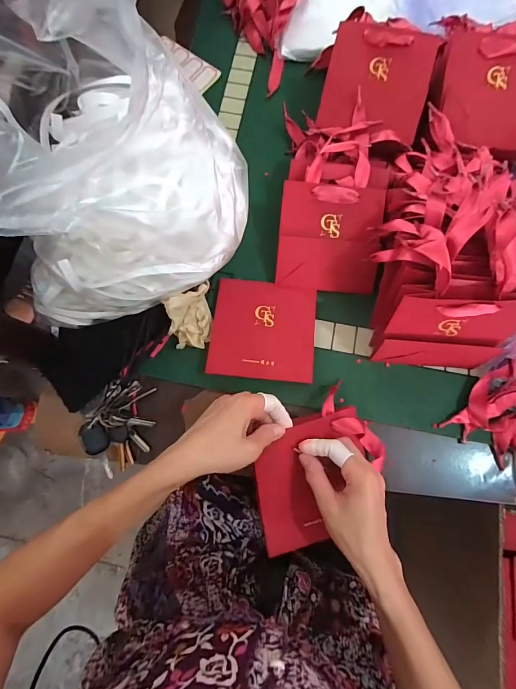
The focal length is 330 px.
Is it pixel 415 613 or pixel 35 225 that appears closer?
pixel 35 225

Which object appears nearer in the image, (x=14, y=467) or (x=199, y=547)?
(x=199, y=547)

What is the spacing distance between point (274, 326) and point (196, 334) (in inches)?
4.19

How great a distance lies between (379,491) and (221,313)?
28.5cm

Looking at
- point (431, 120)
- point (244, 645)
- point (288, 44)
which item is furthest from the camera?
point (288, 44)

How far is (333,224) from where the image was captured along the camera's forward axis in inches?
17.47

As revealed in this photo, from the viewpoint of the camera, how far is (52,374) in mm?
462

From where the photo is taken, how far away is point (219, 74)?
1.790ft

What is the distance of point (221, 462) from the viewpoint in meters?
0.32

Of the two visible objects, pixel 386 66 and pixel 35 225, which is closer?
pixel 35 225

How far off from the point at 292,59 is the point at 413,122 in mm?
258

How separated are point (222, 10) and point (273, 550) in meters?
0.85

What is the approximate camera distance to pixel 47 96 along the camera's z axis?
0.35 metres

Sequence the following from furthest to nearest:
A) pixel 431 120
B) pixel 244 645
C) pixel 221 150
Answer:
1. pixel 431 120
2. pixel 221 150
3. pixel 244 645

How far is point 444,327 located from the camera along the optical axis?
1.227 ft

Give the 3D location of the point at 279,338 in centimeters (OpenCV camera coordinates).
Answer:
(2.9, -0.9, 45.0)

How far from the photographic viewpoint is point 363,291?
1.516 feet

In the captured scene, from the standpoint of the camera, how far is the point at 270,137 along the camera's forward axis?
525mm

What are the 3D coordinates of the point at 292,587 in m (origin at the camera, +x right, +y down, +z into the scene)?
(0.044, 0.305, 0.429)

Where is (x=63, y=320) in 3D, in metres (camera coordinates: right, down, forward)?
(-0.241, -0.031, 0.416)

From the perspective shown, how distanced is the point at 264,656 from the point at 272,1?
0.90 meters

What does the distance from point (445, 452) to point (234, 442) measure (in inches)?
11.21

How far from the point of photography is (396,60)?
43.5 cm
